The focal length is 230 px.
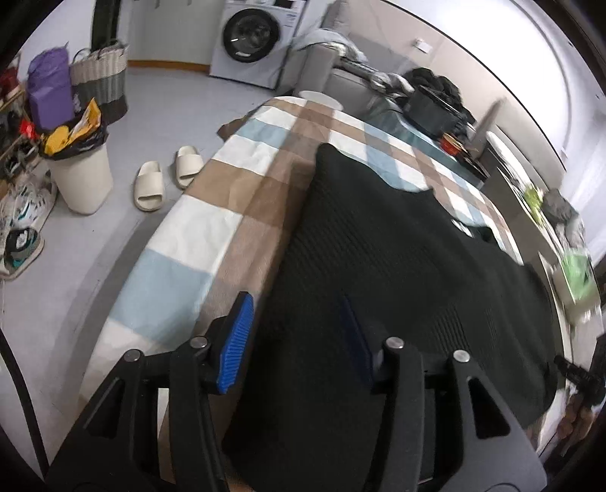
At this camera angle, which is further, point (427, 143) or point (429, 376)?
point (427, 143)

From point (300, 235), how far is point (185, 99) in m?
1.788

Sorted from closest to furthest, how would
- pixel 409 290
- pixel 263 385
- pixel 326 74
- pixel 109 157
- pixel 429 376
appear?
pixel 429 376 → pixel 263 385 → pixel 409 290 → pixel 109 157 → pixel 326 74

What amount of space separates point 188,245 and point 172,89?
200.2cm

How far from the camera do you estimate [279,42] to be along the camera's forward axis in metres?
1.466

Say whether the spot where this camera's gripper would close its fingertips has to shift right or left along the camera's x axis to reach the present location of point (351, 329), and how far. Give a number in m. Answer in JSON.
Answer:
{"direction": "right", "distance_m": 0.024}

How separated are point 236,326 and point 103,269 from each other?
791mm

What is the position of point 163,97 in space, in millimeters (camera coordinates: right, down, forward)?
(-1013, -1070, 1341)

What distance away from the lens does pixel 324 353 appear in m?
0.141

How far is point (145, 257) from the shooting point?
6.80 inches

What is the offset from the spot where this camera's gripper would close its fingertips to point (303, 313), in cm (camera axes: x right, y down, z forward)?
(0.6, 1.8, 2.4)

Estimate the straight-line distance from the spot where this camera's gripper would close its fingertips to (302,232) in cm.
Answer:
7.9

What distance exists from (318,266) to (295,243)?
0.027 meters

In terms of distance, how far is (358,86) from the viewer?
149.6 centimetres

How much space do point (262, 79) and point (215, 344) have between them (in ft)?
7.386

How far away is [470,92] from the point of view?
190.5cm

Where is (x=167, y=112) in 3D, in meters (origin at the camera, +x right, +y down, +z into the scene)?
(-0.857, -0.840, 1.231)

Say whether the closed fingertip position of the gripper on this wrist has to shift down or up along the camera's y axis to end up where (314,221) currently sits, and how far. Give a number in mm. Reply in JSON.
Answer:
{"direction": "up", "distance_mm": 49}

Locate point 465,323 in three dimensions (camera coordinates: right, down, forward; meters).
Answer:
(0.180, 0.091, 0.187)

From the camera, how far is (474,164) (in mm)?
1078

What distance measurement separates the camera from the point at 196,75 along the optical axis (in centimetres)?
173.6

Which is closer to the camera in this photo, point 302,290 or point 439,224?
point 302,290

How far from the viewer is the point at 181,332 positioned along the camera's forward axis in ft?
0.489

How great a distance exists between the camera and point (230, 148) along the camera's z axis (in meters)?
0.295

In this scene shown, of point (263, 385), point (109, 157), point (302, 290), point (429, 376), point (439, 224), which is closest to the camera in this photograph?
point (429, 376)

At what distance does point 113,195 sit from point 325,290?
100.3cm

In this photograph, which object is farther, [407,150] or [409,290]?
[407,150]
